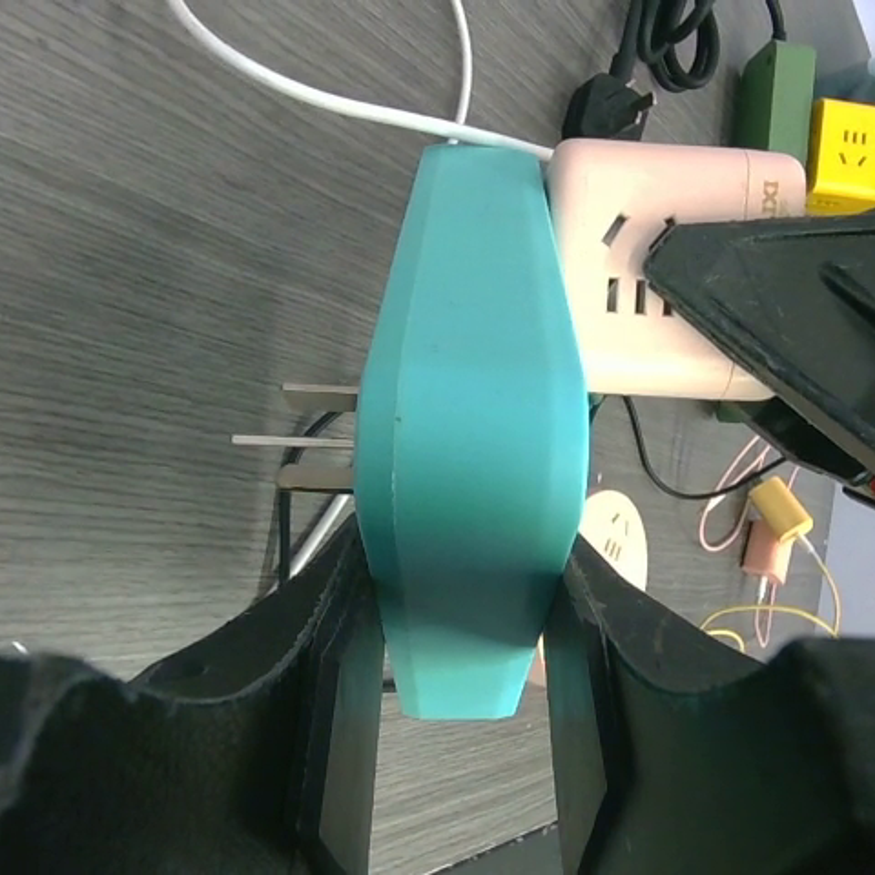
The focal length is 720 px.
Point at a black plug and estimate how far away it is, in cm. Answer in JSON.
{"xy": [606, 110], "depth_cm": 32.9}
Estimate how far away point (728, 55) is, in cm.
47.3
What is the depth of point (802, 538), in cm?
54.3
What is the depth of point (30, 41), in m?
0.170
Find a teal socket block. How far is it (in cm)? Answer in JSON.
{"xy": [471, 414], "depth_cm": 9.3}
